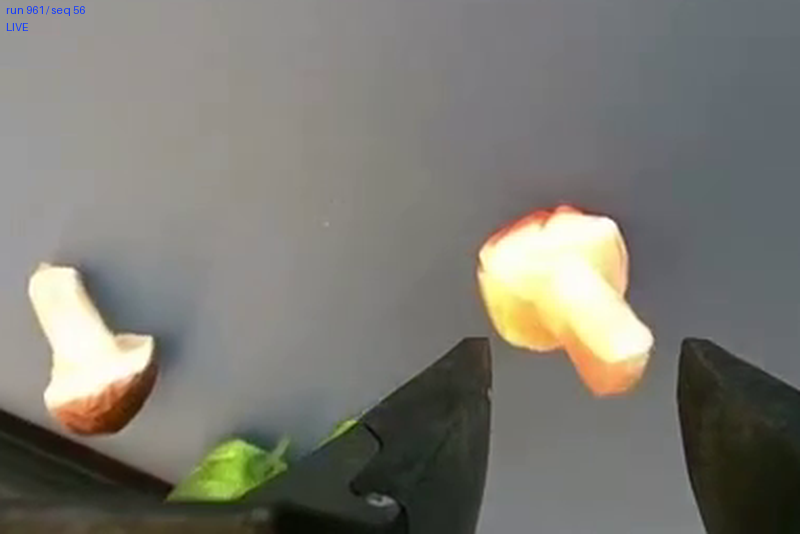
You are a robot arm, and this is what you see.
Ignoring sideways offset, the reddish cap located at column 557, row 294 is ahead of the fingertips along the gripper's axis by 0.9 cm.
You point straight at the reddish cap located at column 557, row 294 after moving 0.1 cm left and 1.0 cm up.
